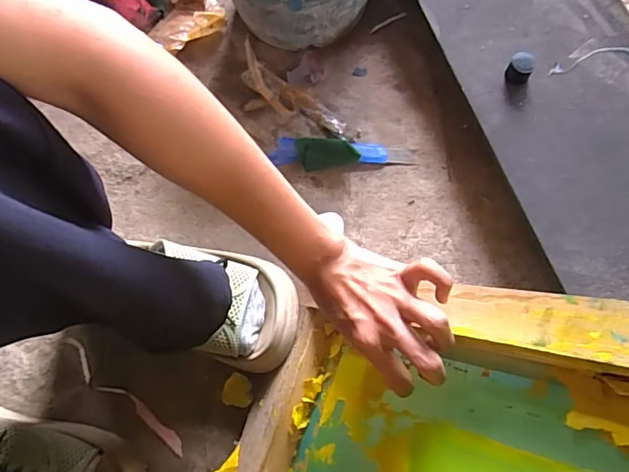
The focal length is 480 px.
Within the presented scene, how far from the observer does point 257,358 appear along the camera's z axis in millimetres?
443

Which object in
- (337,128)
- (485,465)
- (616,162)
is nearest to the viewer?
(485,465)

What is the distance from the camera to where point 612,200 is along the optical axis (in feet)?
1.518

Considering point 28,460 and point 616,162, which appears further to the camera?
point 616,162

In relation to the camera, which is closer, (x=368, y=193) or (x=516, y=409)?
(x=516, y=409)

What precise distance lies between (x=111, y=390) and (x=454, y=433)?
336mm

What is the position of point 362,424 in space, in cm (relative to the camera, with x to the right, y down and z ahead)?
(4.0, 15.5, 40.1)

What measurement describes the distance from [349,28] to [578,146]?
11.90 inches

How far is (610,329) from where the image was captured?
0.268 m

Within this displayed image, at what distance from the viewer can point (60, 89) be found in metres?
0.246

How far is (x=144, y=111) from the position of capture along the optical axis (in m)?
0.266

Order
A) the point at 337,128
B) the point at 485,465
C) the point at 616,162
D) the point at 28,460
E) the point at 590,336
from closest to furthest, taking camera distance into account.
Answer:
1. the point at 590,336
2. the point at 485,465
3. the point at 28,460
4. the point at 616,162
5. the point at 337,128

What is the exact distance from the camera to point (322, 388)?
0.446m

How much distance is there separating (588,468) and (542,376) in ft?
0.189

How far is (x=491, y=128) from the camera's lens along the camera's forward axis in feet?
1.628

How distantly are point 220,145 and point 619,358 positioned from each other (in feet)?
0.841

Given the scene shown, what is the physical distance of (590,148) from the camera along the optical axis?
1.573 ft

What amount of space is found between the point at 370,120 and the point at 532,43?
0.191 m

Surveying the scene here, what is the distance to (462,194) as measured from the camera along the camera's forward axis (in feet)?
1.729

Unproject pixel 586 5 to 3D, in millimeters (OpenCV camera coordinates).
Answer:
(300, -255, 526)

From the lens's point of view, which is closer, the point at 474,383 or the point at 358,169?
the point at 474,383

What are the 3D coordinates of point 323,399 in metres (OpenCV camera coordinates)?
(0.008, 0.148, 0.442)

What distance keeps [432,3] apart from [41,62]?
17.32 inches
